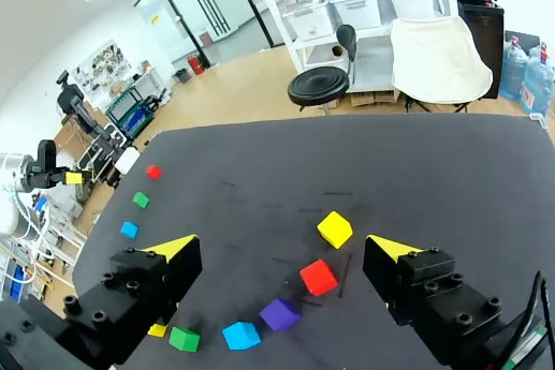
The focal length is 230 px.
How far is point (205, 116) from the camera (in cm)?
258.9
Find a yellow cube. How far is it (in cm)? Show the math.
Location: (334, 228)
Edge pixels: (325, 239), (345, 219)
Size in pixels = √((345 − 325)² + (239 − 219)²) = 28 px
Actual size ≈ 3.3 cm
Depth = focal length × actual size ÷ size in pixels = 230 × 3.3 ÷ 28 = 27.1 cm
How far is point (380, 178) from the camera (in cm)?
31.5
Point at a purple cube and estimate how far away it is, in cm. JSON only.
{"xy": [277, 314], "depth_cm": 20.7}
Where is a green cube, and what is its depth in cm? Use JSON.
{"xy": [184, 339], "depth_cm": 20.9}
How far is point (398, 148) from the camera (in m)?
0.336
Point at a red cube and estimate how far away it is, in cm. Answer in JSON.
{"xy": [320, 280], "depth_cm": 22.1}
